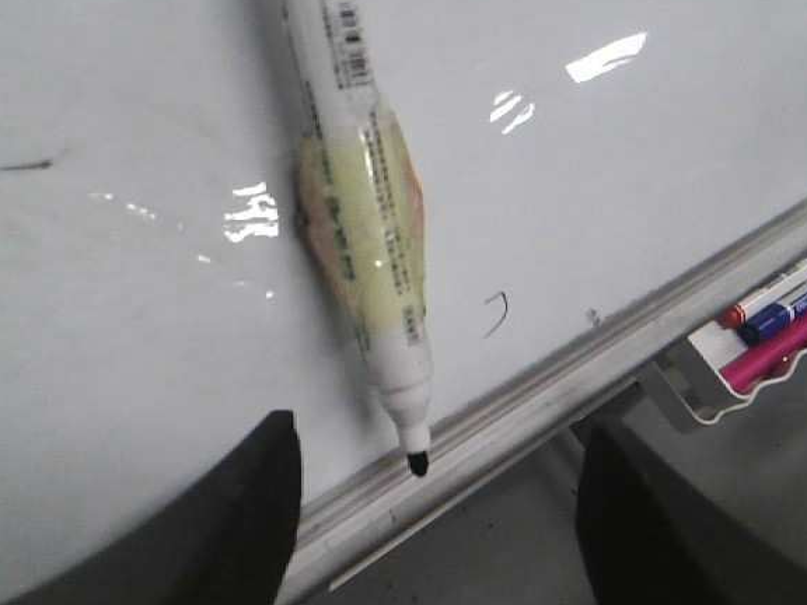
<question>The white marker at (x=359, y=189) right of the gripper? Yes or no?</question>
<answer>no</answer>
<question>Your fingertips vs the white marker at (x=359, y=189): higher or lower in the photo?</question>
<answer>lower</answer>
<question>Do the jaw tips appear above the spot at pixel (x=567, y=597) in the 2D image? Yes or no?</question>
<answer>yes</answer>
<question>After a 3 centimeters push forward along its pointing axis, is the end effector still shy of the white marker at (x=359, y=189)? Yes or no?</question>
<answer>yes</answer>
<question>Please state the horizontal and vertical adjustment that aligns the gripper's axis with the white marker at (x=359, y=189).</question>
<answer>1.8 centimeters left, 3.4 centimeters up</answer>
